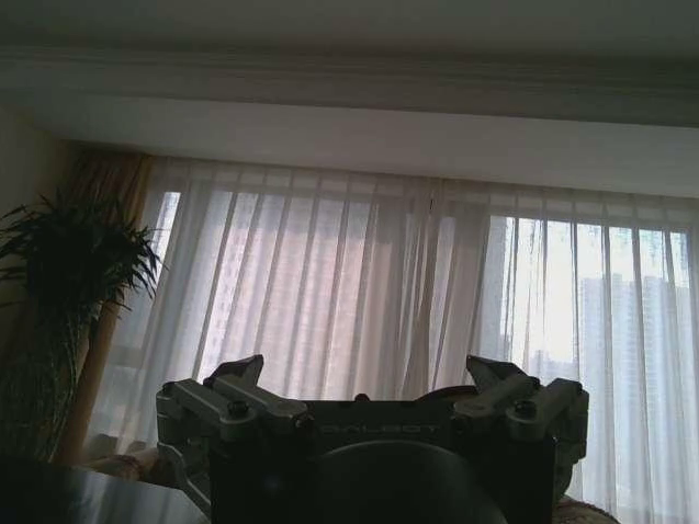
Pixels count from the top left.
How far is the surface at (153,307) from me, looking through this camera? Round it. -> ~283 cm
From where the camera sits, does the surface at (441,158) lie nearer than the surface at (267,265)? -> Yep
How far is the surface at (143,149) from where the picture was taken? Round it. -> ~288 cm
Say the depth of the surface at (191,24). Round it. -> ~200 cm
